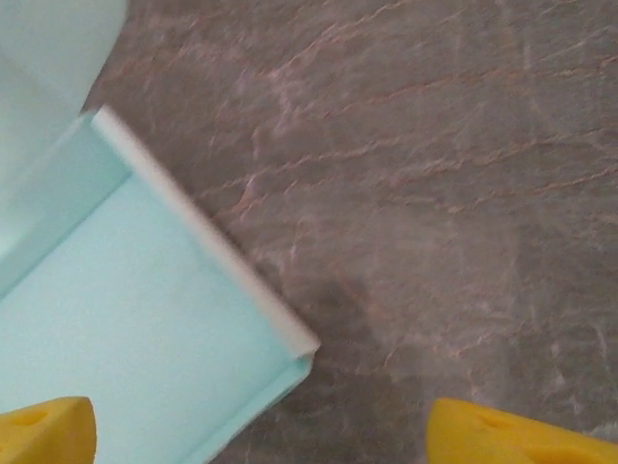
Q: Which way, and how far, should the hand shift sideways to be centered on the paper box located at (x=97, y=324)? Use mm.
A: 64 millimetres to the left
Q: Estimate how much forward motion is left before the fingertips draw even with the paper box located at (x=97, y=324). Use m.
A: 0.075 metres
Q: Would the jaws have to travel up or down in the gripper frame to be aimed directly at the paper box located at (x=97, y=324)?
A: down
